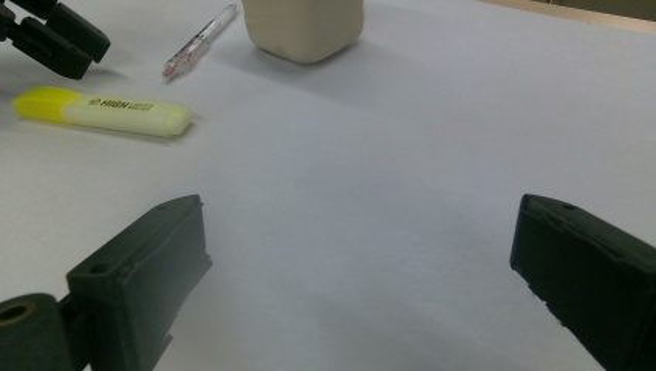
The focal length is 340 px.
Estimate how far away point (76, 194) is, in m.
0.18
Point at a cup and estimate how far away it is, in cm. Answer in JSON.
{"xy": [304, 27], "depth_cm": 23.8}
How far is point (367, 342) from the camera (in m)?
0.12
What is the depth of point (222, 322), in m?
0.13
